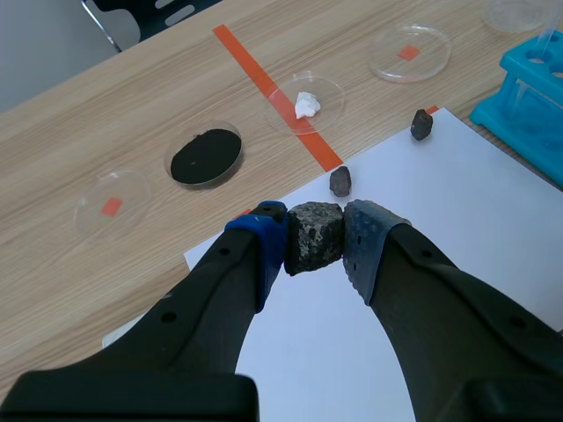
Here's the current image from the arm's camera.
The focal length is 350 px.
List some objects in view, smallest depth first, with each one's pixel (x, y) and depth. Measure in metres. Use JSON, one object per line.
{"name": "white paper sheet", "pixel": [315, 352], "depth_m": 0.256}
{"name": "blue test tube rack", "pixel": [526, 113], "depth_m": 0.300}
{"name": "clear petri dish", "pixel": [118, 200], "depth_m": 0.373}
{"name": "black powder", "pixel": [209, 155], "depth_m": 0.376}
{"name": "clear petri dish", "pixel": [205, 156], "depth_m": 0.377}
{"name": "clear petri dish", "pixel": [279, 109], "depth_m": 0.395}
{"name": "clear petri dish", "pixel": [408, 53], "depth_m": 0.399}

